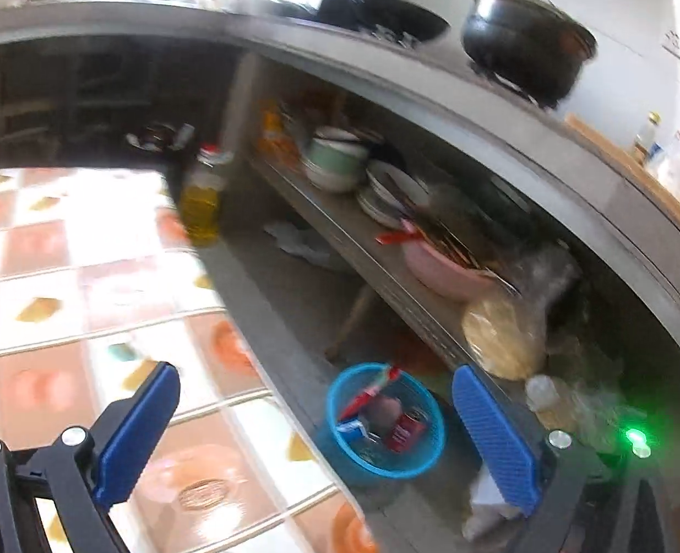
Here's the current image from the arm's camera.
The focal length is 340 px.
- the point at (100, 217) depth estimate: 359 millimetres
- the point at (206, 368) or the point at (375, 94) in front: the point at (206, 368)
- the point at (100, 217) distance from the point at (420, 24): 888 millimetres
- the point at (65, 329) depth value: 234 millimetres
